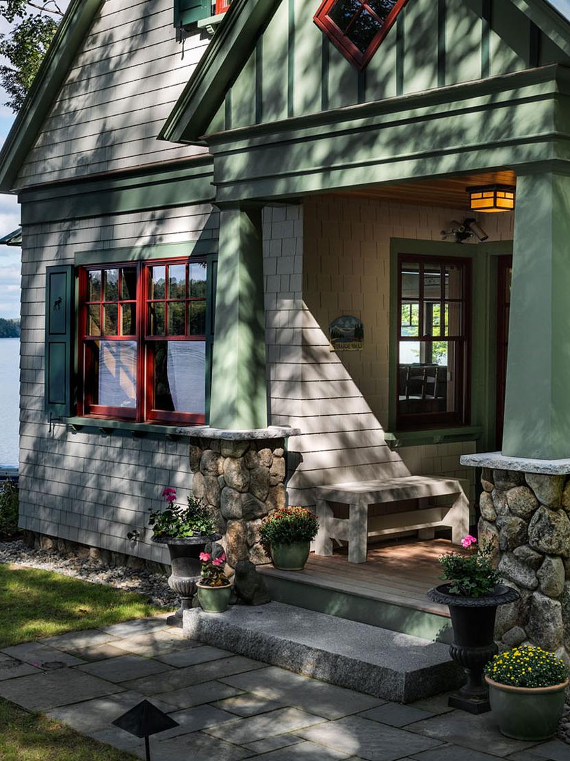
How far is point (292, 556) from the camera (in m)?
7.645
